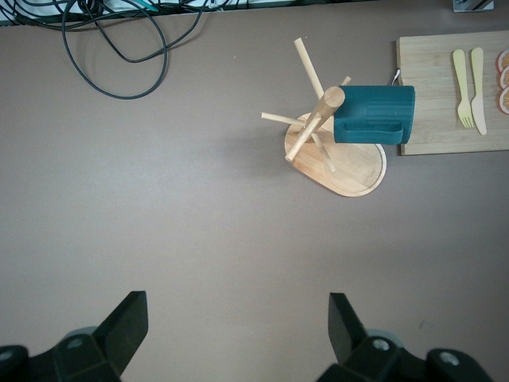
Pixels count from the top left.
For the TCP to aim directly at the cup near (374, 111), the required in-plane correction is 6.1 inches right and 5.7 inches up.
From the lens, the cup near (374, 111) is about 15.0 inches away.
